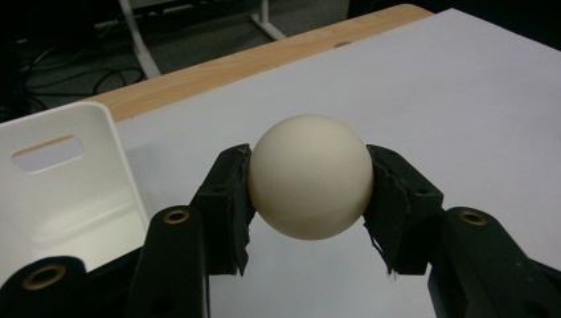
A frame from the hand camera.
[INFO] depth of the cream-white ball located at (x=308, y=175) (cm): 7.7
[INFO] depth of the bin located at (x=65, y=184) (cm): 22.5
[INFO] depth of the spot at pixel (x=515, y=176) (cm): 28.3
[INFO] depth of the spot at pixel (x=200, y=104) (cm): 34.8
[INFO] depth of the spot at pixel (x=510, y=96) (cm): 37.0
